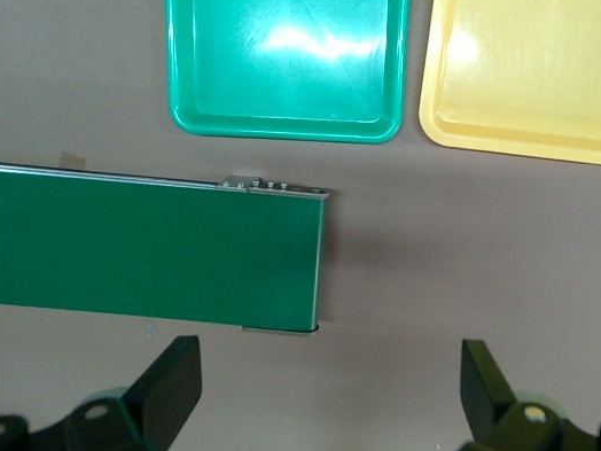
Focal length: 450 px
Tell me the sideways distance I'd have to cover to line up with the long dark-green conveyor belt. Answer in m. left by 0.205
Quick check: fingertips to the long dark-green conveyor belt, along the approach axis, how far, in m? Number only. 0.298
